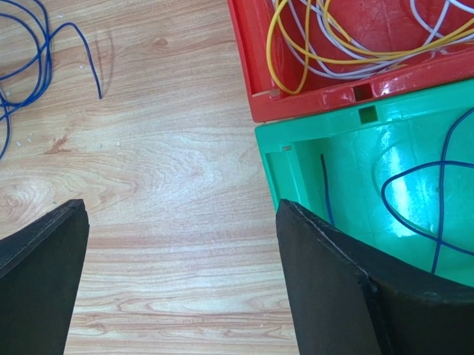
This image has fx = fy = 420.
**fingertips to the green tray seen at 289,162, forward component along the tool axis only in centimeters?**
5.9 cm or so.

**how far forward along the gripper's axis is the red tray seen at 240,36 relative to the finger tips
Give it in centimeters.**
Approximately 12.0 cm.

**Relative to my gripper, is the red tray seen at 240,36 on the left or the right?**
That's right.

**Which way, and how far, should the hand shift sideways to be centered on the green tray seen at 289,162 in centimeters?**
Just about 5.7 cm right.

